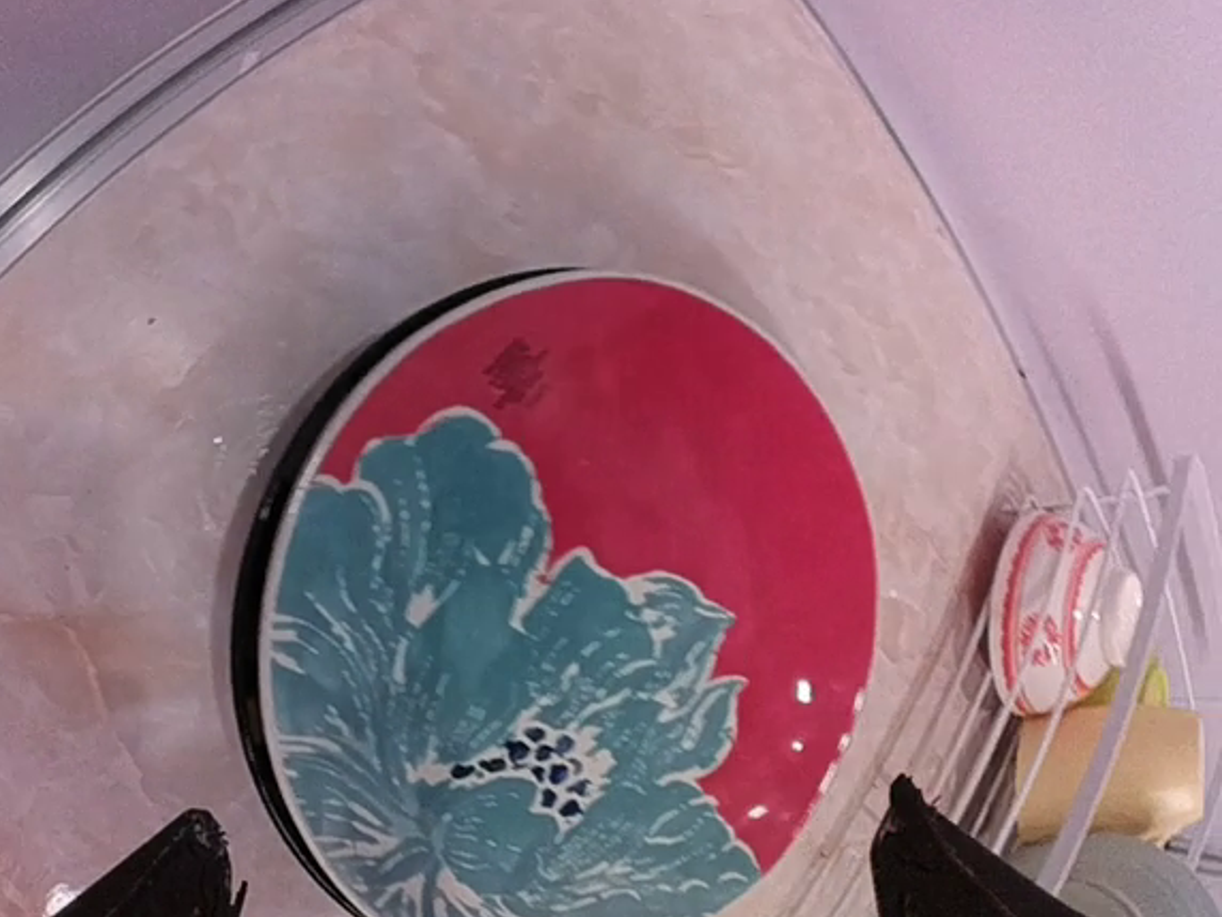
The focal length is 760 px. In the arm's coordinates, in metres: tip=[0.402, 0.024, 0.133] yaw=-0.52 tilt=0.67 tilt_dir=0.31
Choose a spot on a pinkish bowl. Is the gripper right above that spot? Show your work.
Pinkish bowl: pixel (1050, 618)
Spot straight below the gripper: (360, 691)
Offset right in the picture ≈ 0.314 m
Offset up in the picture ≈ -0.016 m (as if seen from straight overhead; perspective puts the point's pixel above the landing spot)
Picture right, in the arm's axes = (cos(yaw), sin(yaw)) = (cos(-0.52), sin(-0.52)) = (0.868, -0.497)
Picture up, in the arm's axes = (-sin(yaw), cos(yaw)) = (0.497, 0.868)
Move = offset right * picture right + offset up * picture up = 0.314 * (0.868, -0.497) + (-0.016) * (0.497, 0.868) = (0.265, -0.170) m
Target = tip + move = (0.402, 0.024) + (0.265, -0.170) = (0.667, -0.146) m
Distance to move = sqrt(0.265^2 + (-0.170)^2) = 0.315 m
Lined up (within 0.02 m)? 0.315 >= 0.02, so no
